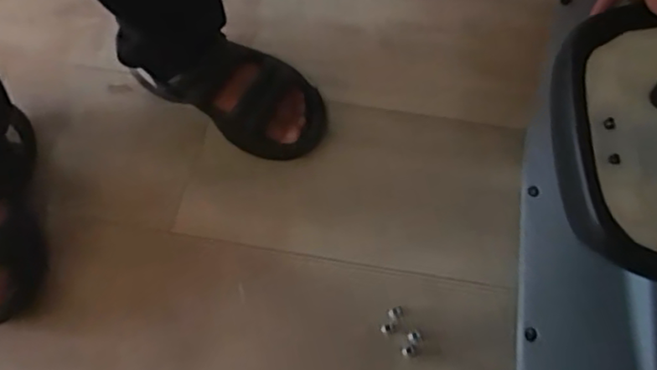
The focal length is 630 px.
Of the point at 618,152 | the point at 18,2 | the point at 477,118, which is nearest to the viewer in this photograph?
the point at 618,152

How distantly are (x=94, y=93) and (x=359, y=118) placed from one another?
0.348 meters

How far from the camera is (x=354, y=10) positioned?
0.843 m

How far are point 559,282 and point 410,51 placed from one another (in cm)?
36.6

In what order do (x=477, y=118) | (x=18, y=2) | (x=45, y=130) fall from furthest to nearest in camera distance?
(x=18, y=2), (x=45, y=130), (x=477, y=118)

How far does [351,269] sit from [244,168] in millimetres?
183

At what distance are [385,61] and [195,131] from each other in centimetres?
25.2

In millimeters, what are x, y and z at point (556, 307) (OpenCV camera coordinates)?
(220, 117, 588)

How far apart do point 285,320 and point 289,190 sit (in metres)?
0.147

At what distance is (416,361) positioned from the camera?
2.180 feet

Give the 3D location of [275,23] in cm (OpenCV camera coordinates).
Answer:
(-6.7, -21.5, 83.5)

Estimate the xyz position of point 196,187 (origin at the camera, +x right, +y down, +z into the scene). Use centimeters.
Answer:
(-15.1, 0.0, 77.7)

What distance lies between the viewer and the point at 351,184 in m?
0.743

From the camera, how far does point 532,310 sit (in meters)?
0.600

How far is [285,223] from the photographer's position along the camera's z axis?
740 mm

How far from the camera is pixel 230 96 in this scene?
749 millimetres

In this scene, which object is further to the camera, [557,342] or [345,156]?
[345,156]

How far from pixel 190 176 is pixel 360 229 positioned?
21.8 cm

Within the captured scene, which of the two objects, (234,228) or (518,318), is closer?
(518,318)

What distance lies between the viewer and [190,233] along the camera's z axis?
75.6cm

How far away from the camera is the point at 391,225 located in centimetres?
71.3

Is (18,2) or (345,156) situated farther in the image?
(18,2)

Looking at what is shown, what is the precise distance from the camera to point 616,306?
566 mm
